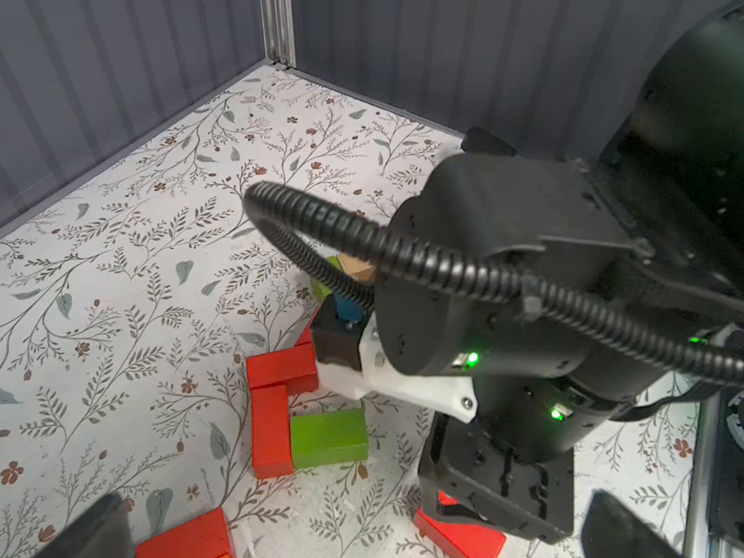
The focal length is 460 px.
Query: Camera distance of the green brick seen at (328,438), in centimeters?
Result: It's roughly 36.1cm from the lens.
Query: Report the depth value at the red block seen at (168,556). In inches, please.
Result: The red block seen at (168,556) sits about 12.2in away.
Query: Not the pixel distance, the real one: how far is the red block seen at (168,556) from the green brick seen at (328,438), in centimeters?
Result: About 12.9cm apart.
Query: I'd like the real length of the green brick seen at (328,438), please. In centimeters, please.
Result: 5.9cm, roughly.
